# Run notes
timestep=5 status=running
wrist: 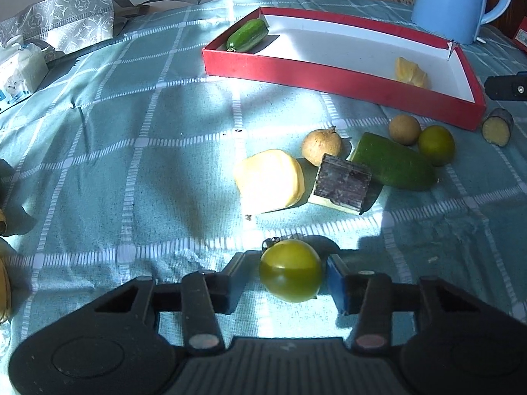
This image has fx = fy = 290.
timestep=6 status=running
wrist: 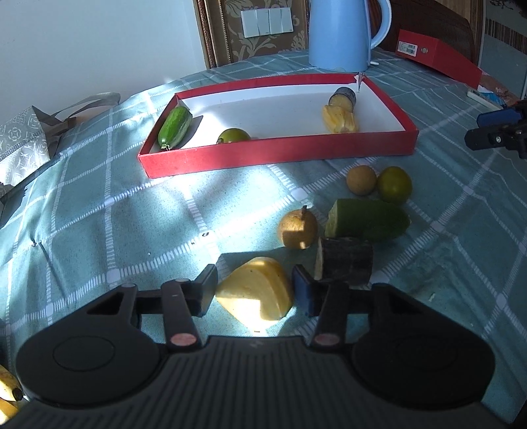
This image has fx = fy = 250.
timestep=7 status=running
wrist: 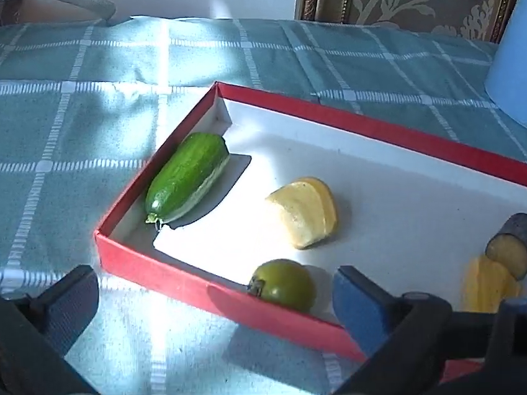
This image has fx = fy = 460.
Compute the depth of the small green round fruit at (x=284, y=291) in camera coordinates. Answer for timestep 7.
Close to 22.4 cm.
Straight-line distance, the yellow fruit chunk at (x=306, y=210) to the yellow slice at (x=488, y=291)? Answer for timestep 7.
Around 12.3 cm, point to point.
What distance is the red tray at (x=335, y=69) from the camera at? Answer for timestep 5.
Looks like 25.3 cm.
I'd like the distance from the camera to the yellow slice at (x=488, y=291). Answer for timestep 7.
I'd estimate 23.0 cm.
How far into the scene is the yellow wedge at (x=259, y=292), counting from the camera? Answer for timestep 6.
Estimated at 13.2 cm.
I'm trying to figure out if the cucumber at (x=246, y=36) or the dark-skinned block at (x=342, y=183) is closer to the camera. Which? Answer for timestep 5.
The dark-skinned block, it seems.
